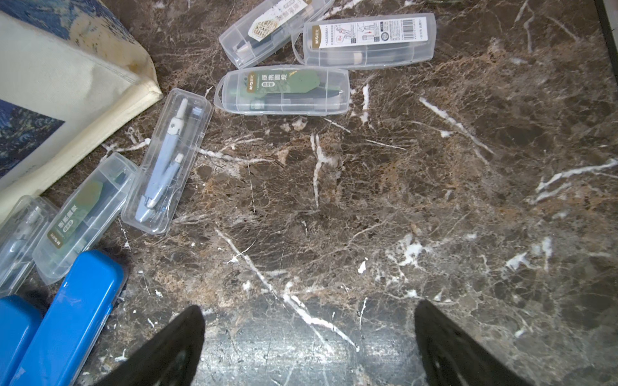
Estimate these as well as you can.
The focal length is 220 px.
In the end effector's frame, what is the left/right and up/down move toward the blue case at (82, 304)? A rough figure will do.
215 millimetres left, then 93 millimetres down
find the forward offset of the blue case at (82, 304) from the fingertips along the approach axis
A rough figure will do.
74 millimetres
